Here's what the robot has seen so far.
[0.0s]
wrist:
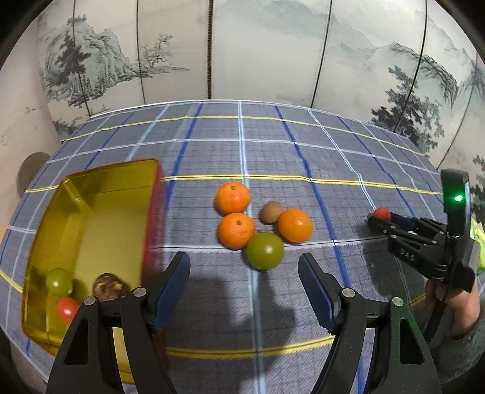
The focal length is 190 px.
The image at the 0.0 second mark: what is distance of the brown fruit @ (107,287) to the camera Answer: 12.7 centimetres
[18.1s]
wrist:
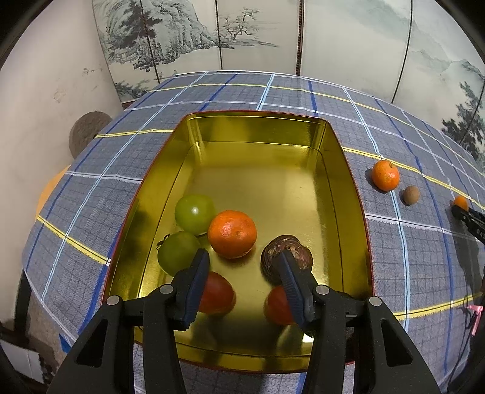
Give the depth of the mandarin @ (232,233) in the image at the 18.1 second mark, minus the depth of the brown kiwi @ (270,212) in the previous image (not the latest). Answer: -6.9 centimetres
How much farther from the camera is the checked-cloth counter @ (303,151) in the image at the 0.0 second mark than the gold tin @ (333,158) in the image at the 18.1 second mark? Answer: 14.7 centimetres
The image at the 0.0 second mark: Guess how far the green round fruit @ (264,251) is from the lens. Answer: 16.1 centimetres
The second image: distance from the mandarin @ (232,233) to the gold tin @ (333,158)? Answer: 13.2 centimetres
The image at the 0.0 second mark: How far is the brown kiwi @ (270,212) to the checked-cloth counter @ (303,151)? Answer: 17.9 centimetres
